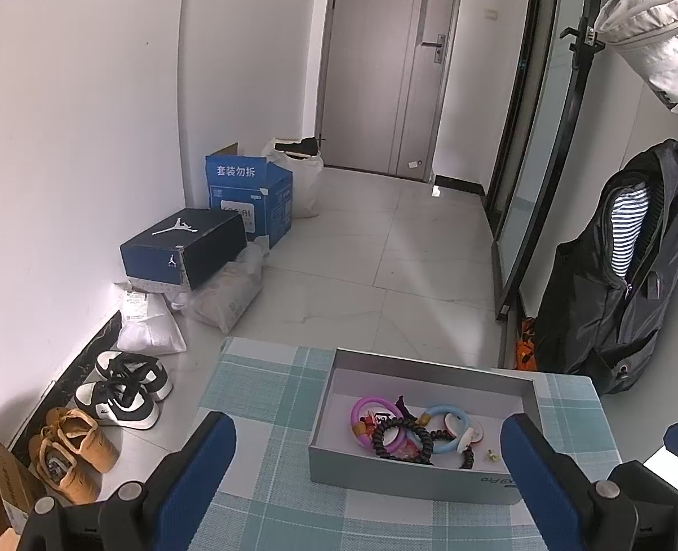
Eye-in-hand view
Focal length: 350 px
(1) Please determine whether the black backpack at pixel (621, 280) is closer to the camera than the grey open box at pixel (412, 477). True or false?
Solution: false
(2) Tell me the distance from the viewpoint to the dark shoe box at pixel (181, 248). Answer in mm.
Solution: 853 mm
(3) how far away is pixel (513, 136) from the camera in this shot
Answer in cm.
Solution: 171.4 cm
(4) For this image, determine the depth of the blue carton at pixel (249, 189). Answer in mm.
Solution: 1268 mm
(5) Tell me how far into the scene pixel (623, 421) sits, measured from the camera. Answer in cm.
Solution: 41.7 cm
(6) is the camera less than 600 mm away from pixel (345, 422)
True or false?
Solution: true
